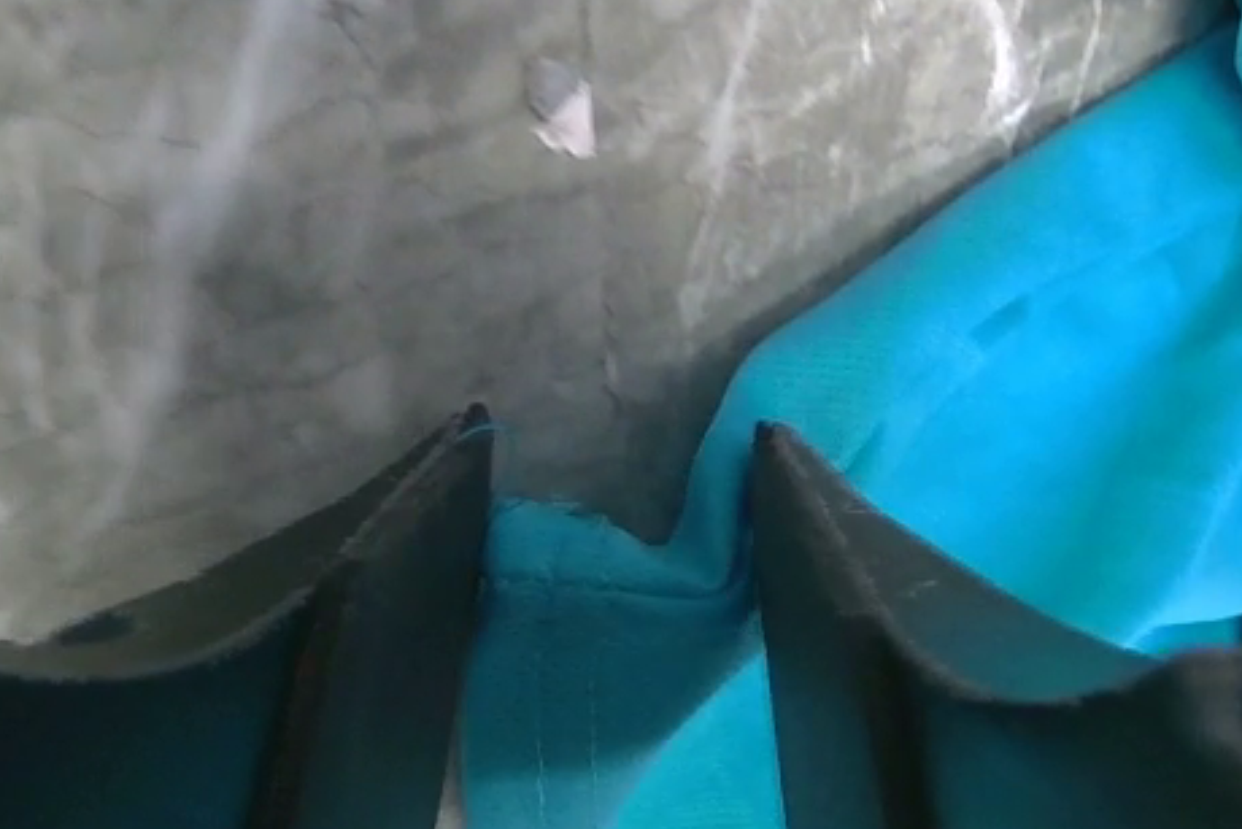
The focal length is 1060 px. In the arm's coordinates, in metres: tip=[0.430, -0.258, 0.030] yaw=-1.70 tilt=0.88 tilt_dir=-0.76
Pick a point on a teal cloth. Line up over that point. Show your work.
Teal cloth: pixel (1175, 373)
Spot straight below the gripper: (564, 414)
Offset right in the image ≈ 0.149 m
Offset up in the image ≈ -0.012 m, ignoring height (the point only appears above the landing spot because of the viewpoint)
Image right, in the arm's axes = (cos(yaw), sin(yaw)) = (cos(-1.70), sin(-1.70)) = (-0.129, -0.992)
Image up, in the arm's axes = (-sin(yaw), cos(yaw)) = (0.992, -0.129)
Move = offset right * image right + offset up * image up = 0.149 * (-0.129, -0.992) + (-0.012) * (0.992, -0.129) = (-0.031, -0.146) m
Target = tip + move = (0.430, -0.258) + (-0.031, -0.146) = (0.399, -0.404) m
Distance to move = sqrt((-0.031)^2 + (-0.146)^2) = 0.149 m
Lined up already (within 0.02 m)? 0.149 >= 0.02, so no
